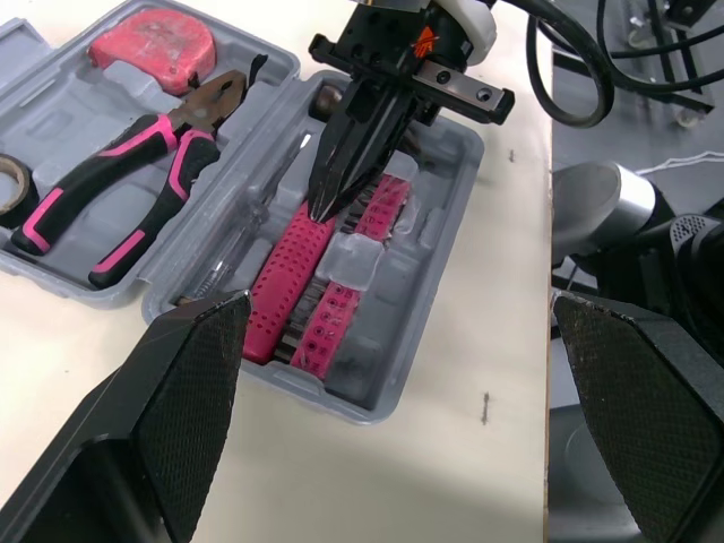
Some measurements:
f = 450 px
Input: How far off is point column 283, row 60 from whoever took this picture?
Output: approx. 28.0 centimeters
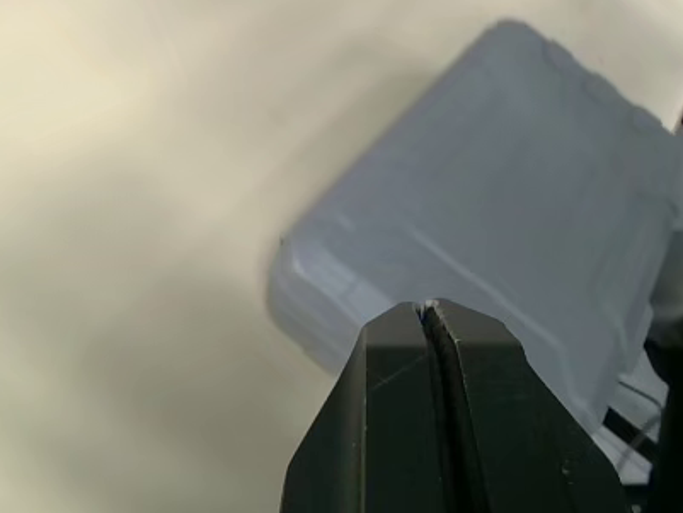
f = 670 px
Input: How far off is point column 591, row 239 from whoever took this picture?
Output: approx. 26.2 centimeters
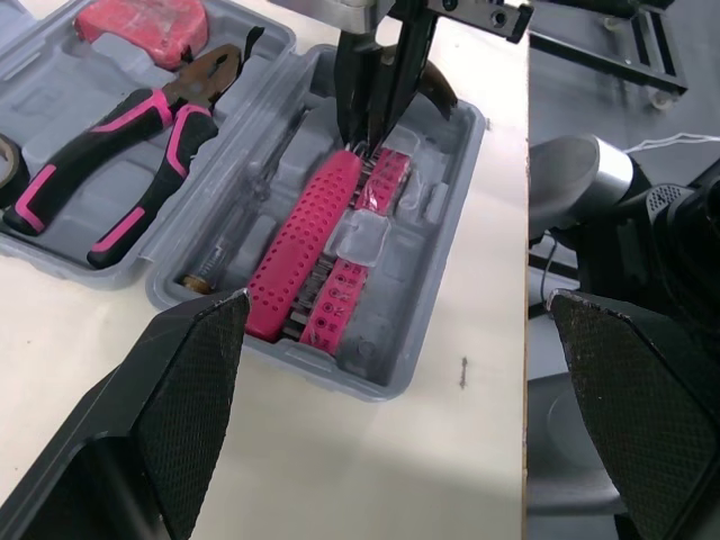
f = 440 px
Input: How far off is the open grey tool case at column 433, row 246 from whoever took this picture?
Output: approx. 22.4 centimeters
